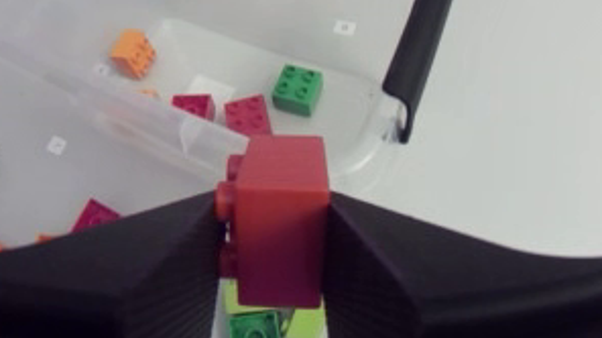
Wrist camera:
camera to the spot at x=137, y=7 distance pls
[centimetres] ~38 cm
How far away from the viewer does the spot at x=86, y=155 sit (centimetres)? ~37 cm
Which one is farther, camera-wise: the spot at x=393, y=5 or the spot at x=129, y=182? the spot at x=129, y=182
